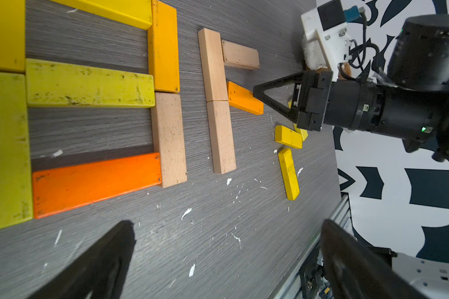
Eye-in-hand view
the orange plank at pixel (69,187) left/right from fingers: 11.0 centimetres left.
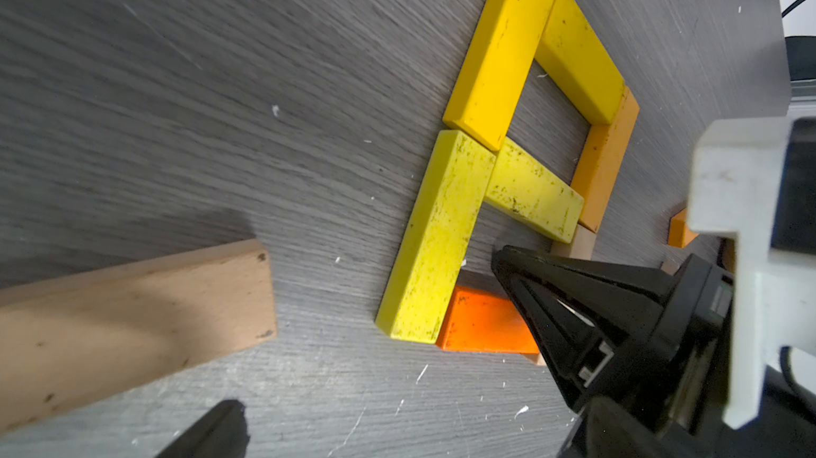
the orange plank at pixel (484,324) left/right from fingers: 4.1 centimetres right.
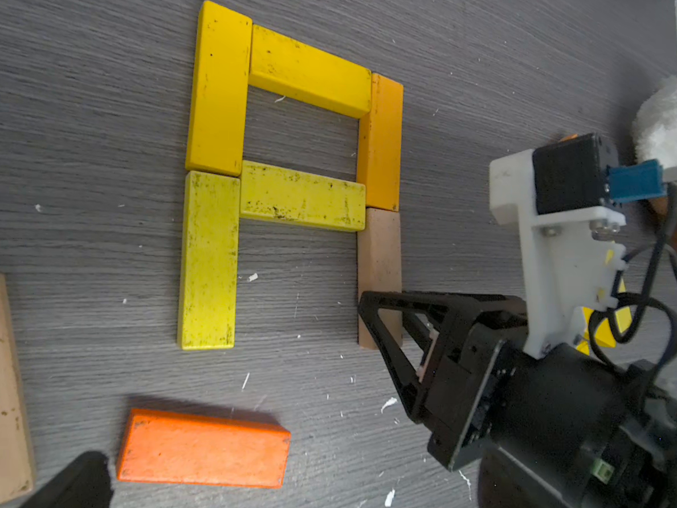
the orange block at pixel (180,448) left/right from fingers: 5.1 centimetres left.
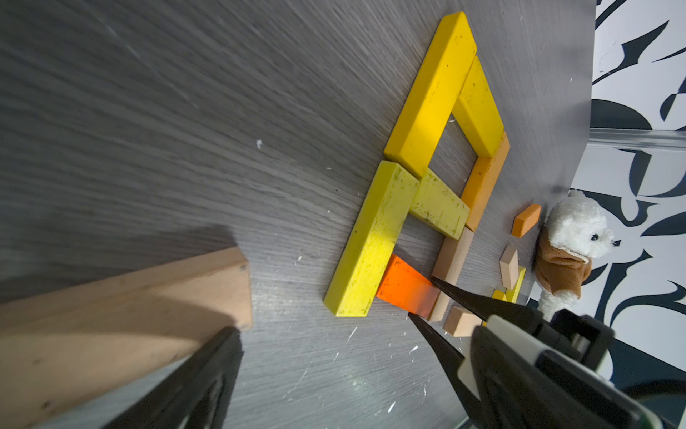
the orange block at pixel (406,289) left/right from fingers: 4.2 centimetres right.
